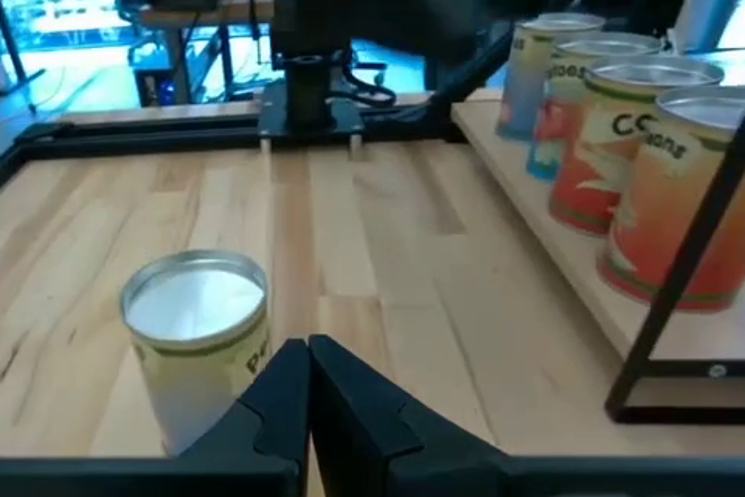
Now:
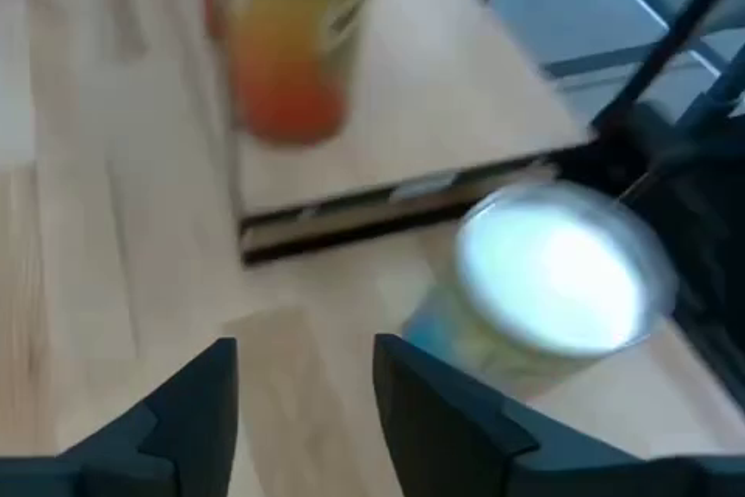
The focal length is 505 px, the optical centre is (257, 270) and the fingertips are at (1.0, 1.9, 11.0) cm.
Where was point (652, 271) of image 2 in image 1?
out of view
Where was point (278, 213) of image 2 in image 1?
[683, 365]
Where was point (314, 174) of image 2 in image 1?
[721, 337]
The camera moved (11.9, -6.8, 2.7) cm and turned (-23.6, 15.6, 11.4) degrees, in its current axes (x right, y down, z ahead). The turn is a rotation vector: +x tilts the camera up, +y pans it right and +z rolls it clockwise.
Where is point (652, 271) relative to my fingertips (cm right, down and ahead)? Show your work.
In image 1: out of view, so can't triangulate
Estimated depth ≈ 17.0 cm
Right of the camera ≈ 13.5 cm
Down from the camera ≈ 0.0 cm
Offset = (right, down, depth) − fingertips = (13.5, 0.0, 17.0) − (1.0, 1.9, 11.0) = (12.5, -1.9, 6.0) cm
Would closing now pinch that exact spot? no
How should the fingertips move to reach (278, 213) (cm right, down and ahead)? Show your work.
In image 1: (683, 365)
Lens distortion: small
With the camera's turn undone = (683, 365) rotated by (23.6, -15.6, -11.4) degrees = (487, 92)
Parallax in x = 487 − 278 = 209 px
Pixels from centre = 487 − 257 = 230 px
Depth = (focal length × move right − pixels from centre × move ahead) ÷ parallax = (505 × 11.9 − 230 × 2.7) ÷ 209 = (6009.5 − 621) ÷ 209 = 5388.5 ÷ 209 = 25.8 cm
Right of the camera = (x − centre x) × depth ÷ focal length = (278 − 257) × 25.8 ÷ 505 = 1.1 cm
Down from the camera = (y − centre y) × depth ÷ focal length = (213 − 270) × 25.8 ÷ 505 = -2.9 cm
Offset = (right, down, depth) − fingertips = (1.1, -2.9, 25.8) − (1.0, 1.9, 11.0) = (0.1, -4.8, 14.8) cm
Would closing now pinch that exact spot? no
